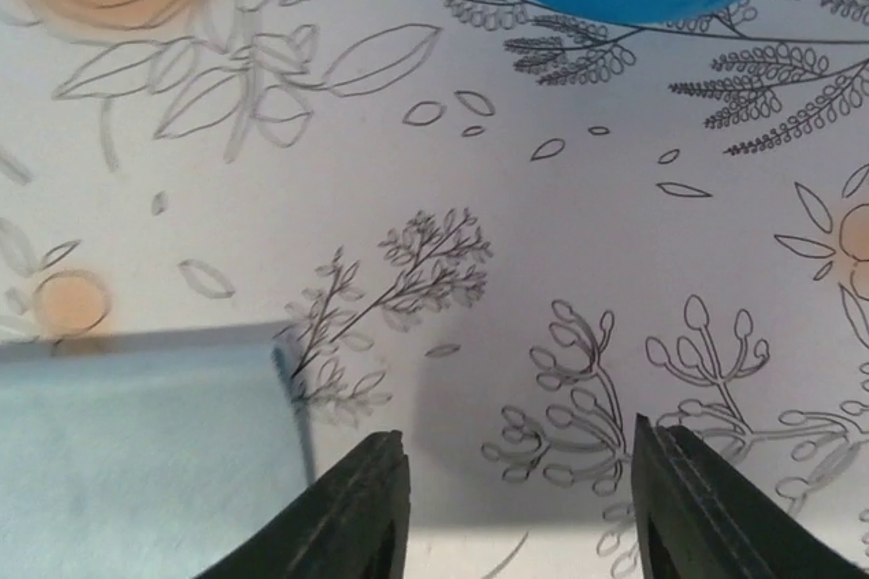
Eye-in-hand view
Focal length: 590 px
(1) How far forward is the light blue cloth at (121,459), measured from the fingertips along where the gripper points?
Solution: 0.2 inches along the approach axis.
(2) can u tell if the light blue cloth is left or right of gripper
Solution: Left!
